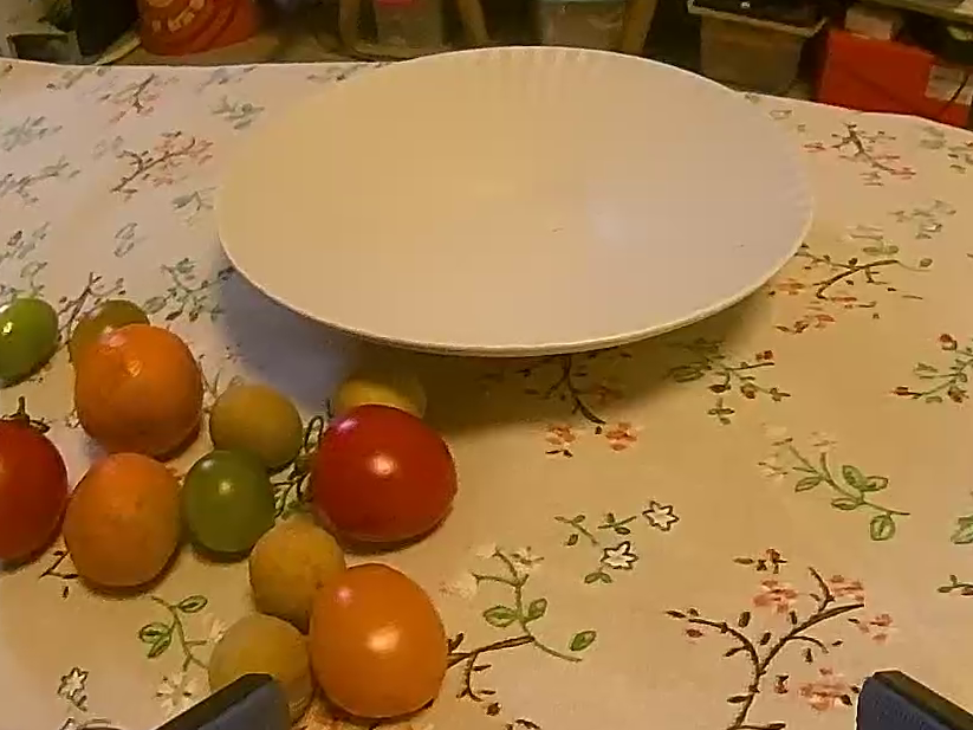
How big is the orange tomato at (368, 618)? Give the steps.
Actual size ≈ 3.6 cm
Endpoints: (351, 567), (400, 714)
Apparent size = √((400 − 351)² + (714 − 567)²) = 155 px
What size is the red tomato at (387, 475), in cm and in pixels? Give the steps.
Actual size ≈ 3.8 cm
Endpoints: (311, 475), (455, 475)
Apparent size = 455 − 311 = 144 px
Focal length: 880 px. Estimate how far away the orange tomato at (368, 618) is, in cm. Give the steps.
Distance from the camera = focal length × actual size ÷ apparent size = 880 × 3.6 ÷ 155 = 20.4 cm
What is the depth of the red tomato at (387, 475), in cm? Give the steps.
Distance from the camera = focal length × actual size ÷ apparent size = 880 × 3.8 ÷ 144 = 23.2 cm
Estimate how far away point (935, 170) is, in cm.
36.8
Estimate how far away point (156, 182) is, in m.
0.364
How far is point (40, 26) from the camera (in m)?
1.243
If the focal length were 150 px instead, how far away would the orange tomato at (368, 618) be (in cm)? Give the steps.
Distance from the camera = focal length × actual size ÷ apparent size = 150 × 3.6 ÷ 155 = 3.5 cm
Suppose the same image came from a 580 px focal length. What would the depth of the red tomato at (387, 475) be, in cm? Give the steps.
Distance from the camera = focal length × actual size ÷ apparent size = 580 × 3.8 ÷ 144 = 15.3 cm
